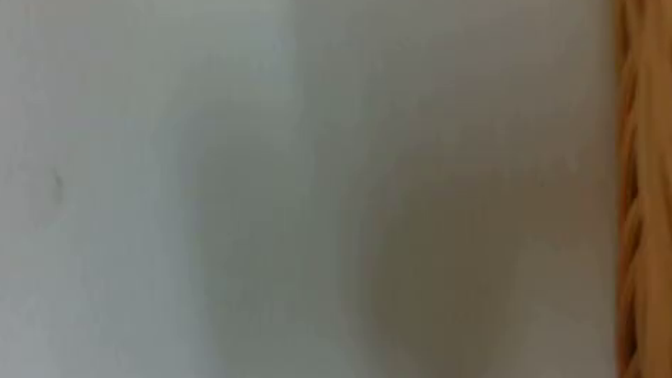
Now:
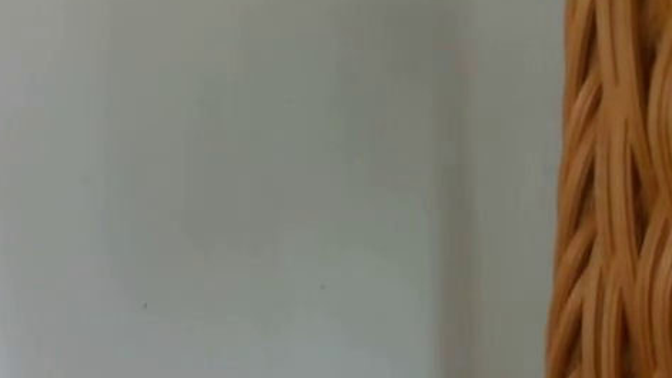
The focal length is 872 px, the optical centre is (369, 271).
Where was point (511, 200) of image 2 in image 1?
out of view
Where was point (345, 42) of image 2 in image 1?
out of view
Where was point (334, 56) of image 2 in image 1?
out of view
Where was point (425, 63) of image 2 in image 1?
out of view
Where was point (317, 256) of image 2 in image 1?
out of view
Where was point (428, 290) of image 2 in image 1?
out of view
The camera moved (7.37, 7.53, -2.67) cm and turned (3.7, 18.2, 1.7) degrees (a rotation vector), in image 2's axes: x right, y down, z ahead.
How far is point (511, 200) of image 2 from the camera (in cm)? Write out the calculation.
In image 1: out of view, so can't triangulate
Estimated depth ≈ 25.9 cm
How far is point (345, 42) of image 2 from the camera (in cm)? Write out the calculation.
In image 1: out of view, so can't triangulate
Estimated depth ≈ 22.6 cm
